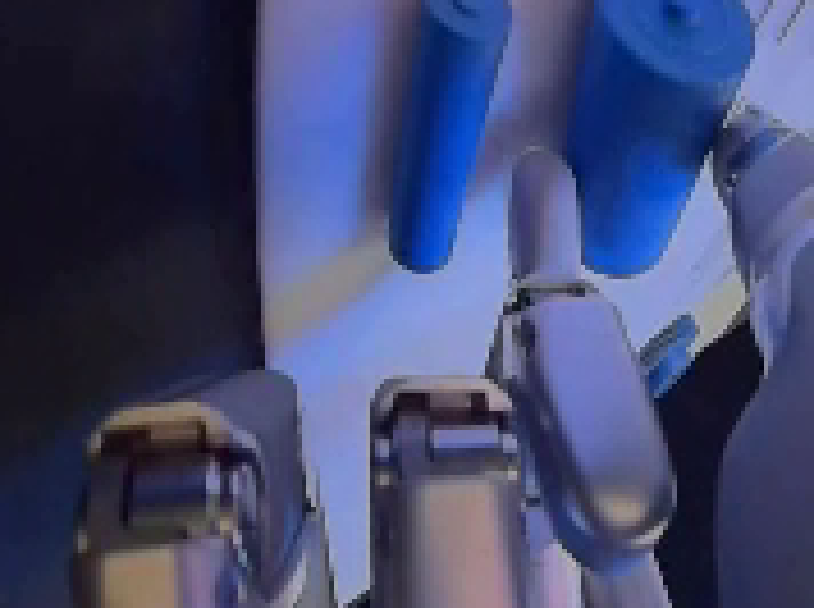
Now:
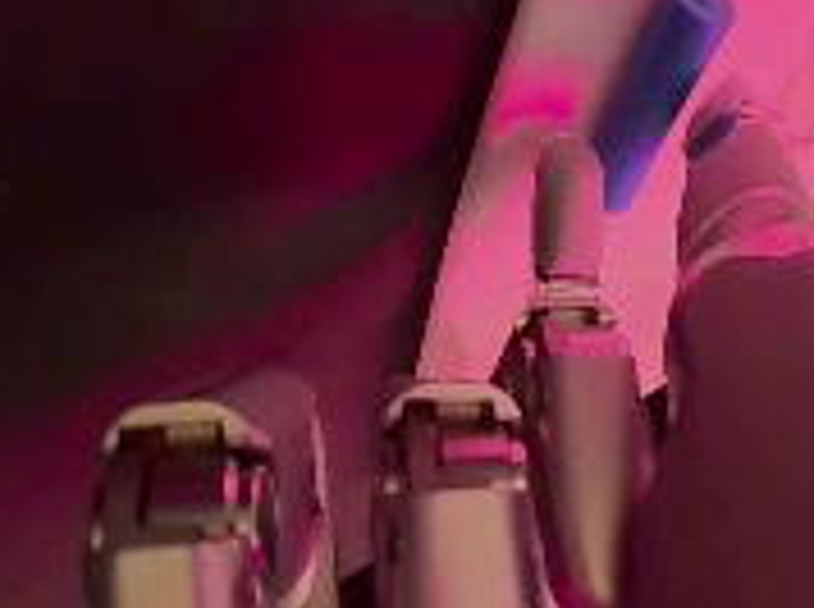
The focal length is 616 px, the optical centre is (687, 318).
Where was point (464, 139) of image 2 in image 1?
[255, 205]
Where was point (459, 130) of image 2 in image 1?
[245, 196]
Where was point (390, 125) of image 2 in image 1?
[160, 202]
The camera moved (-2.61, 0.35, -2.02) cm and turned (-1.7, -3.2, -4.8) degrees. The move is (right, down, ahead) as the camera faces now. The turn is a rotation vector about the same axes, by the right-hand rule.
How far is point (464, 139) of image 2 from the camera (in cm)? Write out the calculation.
Same point in image 1: (255, 205)
Lens distortion: too large to triangulate
Estimated depth ≈ 12.0 cm
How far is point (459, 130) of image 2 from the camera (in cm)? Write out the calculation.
Same point in image 1: (245, 196)
Lens distortion: too large to triangulate
Estimated depth ≈ 11.6 cm
